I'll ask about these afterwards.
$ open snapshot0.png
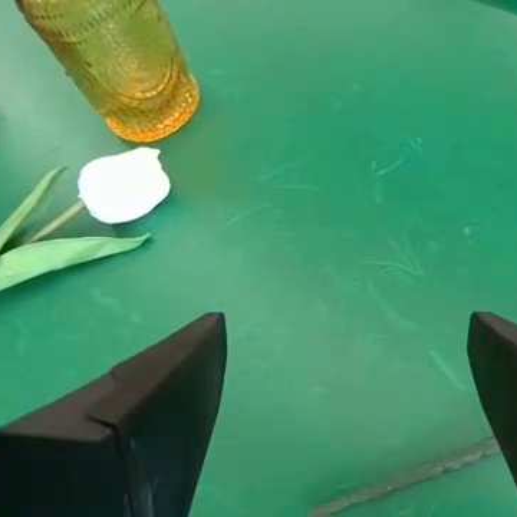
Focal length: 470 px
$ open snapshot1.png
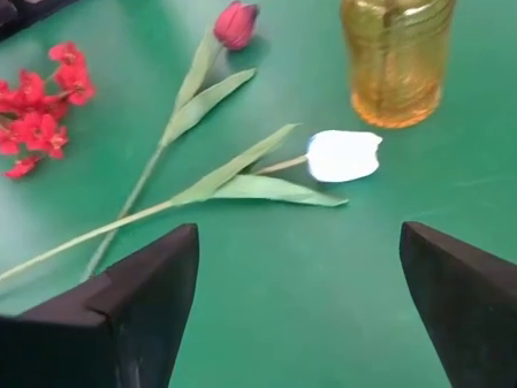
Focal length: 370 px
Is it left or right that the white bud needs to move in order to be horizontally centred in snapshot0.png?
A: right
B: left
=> A
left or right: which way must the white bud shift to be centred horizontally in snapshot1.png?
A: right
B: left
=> B
